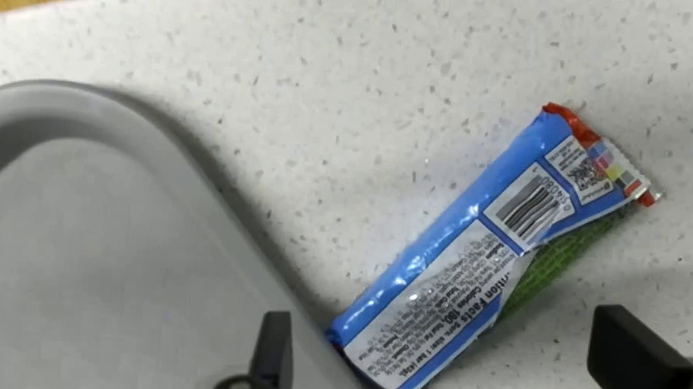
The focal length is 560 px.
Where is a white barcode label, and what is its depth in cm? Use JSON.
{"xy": [533, 204], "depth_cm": 18.6}
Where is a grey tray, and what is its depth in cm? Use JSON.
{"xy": [62, 284], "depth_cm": 22.3}
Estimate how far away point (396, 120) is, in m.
0.197
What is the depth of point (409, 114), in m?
0.196
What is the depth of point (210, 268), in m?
0.217
